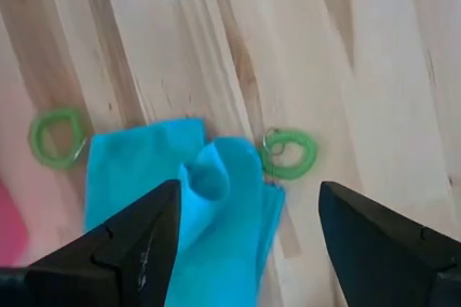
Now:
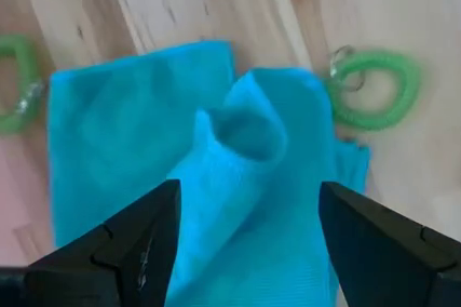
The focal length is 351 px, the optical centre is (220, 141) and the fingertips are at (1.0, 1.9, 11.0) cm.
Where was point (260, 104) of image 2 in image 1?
[218, 161]
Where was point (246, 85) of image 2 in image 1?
[210, 149]
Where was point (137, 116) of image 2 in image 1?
[143, 164]
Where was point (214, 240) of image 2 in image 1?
[185, 243]
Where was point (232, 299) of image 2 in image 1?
[193, 280]
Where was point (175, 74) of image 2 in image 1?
[168, 139]
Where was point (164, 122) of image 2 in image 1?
[159, 169]
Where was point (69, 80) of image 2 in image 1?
[103, 139]
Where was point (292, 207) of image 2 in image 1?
[234, 224]
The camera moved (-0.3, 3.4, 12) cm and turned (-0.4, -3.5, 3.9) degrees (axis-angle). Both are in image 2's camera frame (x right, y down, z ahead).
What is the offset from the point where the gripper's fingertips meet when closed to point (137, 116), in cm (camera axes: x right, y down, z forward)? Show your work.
In image 1: (143, 164)
Lens distortion: small
Corrected for the turn = (143, 164) rotated by (0.4, 3.5, -3.9) degrees = (167, 166)
Shift in y = 166 - 116 = 50 px
Pixels from centre = 166 - 141 = 25 px
Depth = (focal length · move down - pixels from centre · move ahead) / shift = (351 · 3.4 - 25 · 12) / 50 = (1193.4 - 300) / 50 = 893.4 / 50 = 17.9 cm
Right of the camera = (x - centre x) · depth / focal length = (137 - 220) · 17.9 / 351 = -4.2 cm
Down from the camera = (y - centre y) · depth / focal length = (116 - 141) · 17.9 / 351 = -1.3 cm
Offset = (right, down, depth) - fingertips = (-4.2, -1.3, 17.9) - (1.0, 1.9, 11.0) = (-5.2, -3.2, 6.9) cm
If I closed now, would that point be between the fingertips? no
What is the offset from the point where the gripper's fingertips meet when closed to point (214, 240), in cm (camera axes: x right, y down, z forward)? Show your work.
In image 1: (185, 243)
Lens distortion: small
Corrected for the turn = (185, 243) rotated by (0.4, 3.5, -3.9) degrees = (213, 241)
Shift in x = 213 - 214 = -1 px, too small to triangulate
Estimated depth ≈ 15.6 cm
Right of the camera = (x - centre x) · depth / focal length = (214 - 220) · 15.6 / 351 = -0.3 cm
Down from the camera = (y - centre y) · depth / focal length = (240 - 141) · 15.6 / 351 = 4.4 cm
Offset = (right, down, depth) - fingertips = (-0.3, 4.4, 15.6) - (1.0, 1.9, 11.0) = (-1.3, 2.5, 4.6) cm
If I closed now, would that point be between the fingertips? no
